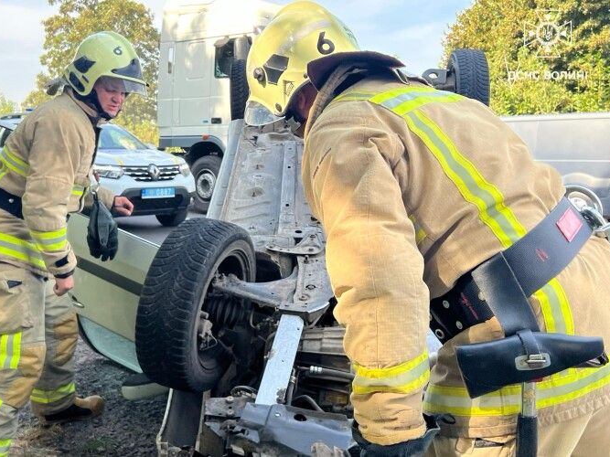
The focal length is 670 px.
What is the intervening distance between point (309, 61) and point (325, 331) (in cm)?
135

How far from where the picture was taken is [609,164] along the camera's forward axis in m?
8.85

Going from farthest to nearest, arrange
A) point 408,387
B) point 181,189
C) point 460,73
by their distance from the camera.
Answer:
point 181,189 → point 460,73 → point 408,387

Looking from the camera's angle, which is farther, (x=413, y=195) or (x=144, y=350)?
(x=144, y=350)

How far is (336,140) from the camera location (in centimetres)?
142

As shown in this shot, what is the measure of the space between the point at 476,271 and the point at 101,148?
858cm

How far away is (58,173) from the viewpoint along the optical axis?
289cm

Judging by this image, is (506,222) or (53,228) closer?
(506,222)

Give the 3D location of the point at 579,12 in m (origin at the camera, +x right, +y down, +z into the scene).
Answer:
(7.75, -6.11, 19.03)

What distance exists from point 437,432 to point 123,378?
3.01 m

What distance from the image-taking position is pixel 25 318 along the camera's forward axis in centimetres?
298

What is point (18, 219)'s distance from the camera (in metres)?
3.06

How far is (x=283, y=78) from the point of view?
6.13ft

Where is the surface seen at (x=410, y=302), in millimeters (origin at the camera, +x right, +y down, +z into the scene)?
(203, 142, 1293)

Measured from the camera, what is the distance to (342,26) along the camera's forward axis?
1953 millimetres

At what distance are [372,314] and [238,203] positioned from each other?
2721 millimetres

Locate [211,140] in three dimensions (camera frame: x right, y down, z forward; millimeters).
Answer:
(-1506, -1426, 10773)

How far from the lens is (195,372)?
2665 millimetres

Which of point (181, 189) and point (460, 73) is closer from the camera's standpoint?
point (460, 73)

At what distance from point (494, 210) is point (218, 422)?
48.6 inches

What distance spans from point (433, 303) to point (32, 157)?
6.72ft

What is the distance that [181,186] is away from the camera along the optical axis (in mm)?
9308

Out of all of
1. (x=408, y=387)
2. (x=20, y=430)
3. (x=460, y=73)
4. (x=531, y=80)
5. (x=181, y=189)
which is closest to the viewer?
(x=408, y=387)
